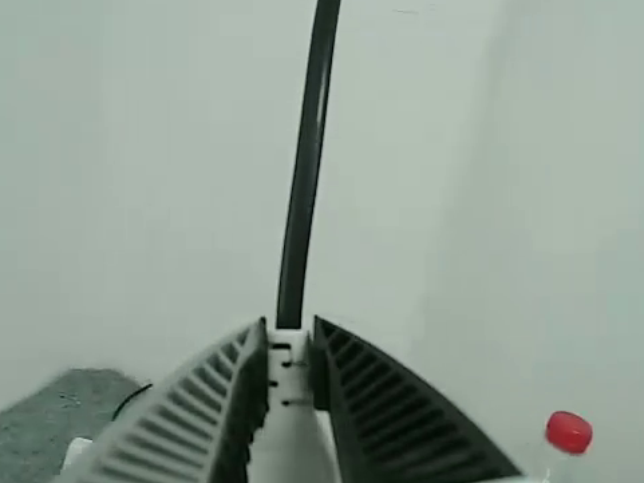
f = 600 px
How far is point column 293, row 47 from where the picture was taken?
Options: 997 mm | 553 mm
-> 553 mm
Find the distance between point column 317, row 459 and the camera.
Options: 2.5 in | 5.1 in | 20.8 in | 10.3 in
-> 5.1 in
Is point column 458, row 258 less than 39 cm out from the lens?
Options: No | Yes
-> No
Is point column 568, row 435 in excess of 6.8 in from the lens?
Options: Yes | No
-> Yes
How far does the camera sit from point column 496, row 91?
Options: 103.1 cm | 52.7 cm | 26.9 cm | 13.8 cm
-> 52.7 cm
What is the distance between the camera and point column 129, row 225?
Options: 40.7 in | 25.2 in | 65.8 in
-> 25.2 in
